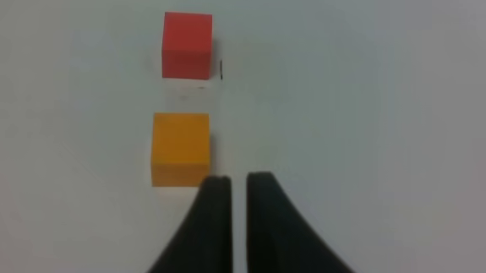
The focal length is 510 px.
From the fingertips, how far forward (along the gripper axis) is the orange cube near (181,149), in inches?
Roughly 8.2 in ahead of the tips.
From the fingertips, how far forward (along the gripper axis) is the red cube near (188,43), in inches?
Roughly 11.4 in ahead of the tips.
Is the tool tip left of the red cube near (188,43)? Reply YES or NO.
NO
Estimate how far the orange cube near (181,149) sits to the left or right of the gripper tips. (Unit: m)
About 0.021 m left.
